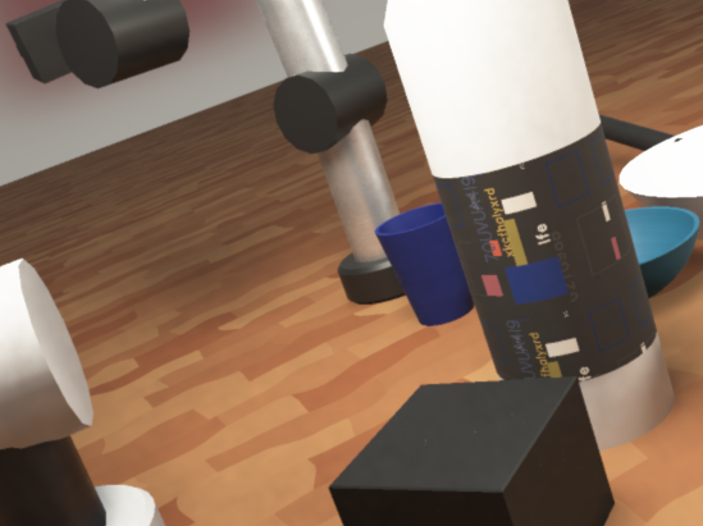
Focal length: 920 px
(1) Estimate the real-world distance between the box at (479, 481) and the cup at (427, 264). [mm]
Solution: ~354 millimeters
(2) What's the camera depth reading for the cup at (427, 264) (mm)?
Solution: ~690 millimeters
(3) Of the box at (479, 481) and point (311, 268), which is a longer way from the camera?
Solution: point (311, 268)
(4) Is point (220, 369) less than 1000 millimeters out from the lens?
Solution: yes
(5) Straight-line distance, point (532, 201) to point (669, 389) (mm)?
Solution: ~135 millimeters
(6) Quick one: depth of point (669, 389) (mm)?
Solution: ~480 millimeters
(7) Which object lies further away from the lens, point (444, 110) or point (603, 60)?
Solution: point (603, 60)
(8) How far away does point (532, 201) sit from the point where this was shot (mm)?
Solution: ~430 millimeters
